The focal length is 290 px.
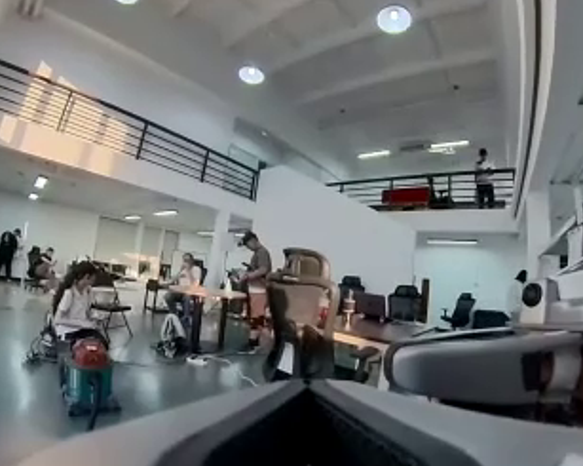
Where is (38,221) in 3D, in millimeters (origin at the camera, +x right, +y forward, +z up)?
(-6987, 6522, 340)

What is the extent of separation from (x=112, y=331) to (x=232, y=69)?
21.163 ft

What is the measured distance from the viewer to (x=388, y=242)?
5.124 metres

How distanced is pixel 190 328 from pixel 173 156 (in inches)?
150.65

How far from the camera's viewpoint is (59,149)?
399.7 centimetres

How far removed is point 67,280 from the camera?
240.0 centimetres

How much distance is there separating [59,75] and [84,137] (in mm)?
1238

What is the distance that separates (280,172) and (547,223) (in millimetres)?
5745

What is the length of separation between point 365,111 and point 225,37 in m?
4.384

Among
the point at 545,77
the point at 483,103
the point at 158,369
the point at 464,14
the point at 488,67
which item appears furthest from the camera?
the point at 483,103

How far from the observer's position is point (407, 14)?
141.36 inches

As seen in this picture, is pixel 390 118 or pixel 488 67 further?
pixel 390 118

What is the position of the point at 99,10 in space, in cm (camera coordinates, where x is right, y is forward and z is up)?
(-365.8, 407.8, 420.1)

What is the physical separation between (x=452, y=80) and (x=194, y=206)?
23.282ft

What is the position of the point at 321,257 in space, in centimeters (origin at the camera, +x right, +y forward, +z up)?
(17.4, 162.8, -14.2)

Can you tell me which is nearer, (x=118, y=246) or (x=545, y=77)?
(x=545, y=77)

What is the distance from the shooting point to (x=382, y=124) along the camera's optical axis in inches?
330.21

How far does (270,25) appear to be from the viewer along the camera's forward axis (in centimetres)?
575.2

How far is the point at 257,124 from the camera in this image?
7468mm

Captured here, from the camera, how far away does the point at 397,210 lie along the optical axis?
6.924 metres

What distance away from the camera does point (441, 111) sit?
726.1cm

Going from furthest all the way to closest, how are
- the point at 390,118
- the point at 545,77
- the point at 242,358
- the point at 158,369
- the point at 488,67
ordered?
the point at 390,118 → the point at 488,67 → the point at 242,358 → the point at 158,369 → the point at 545,77

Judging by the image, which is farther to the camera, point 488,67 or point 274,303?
point 488,67
